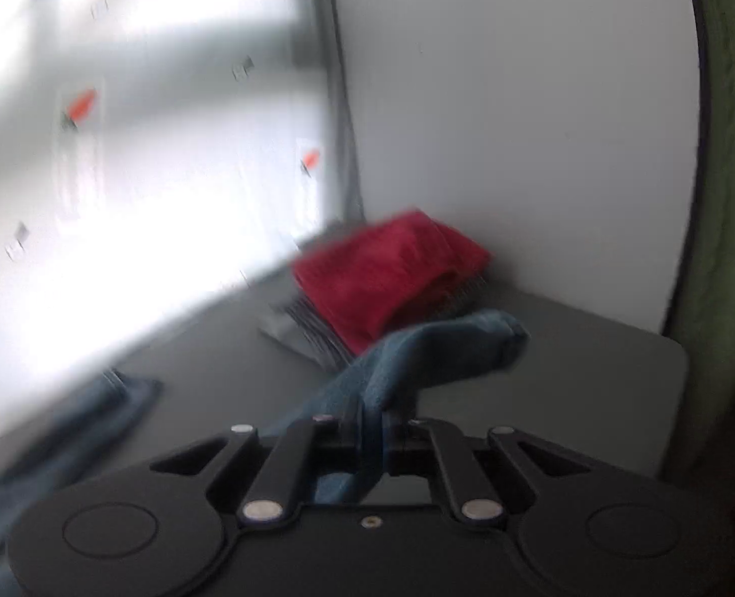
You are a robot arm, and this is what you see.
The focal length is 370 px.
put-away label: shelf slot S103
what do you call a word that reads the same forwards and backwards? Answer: it's called a palindrome.
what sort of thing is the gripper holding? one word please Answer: fabric
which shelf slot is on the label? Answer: slot S103
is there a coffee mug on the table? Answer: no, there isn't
I want the one farther from the camera, point (x=413, y=24) or point (x=639, y=223). Answer: Point (x=413, y=24)
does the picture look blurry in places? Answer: yes, it does
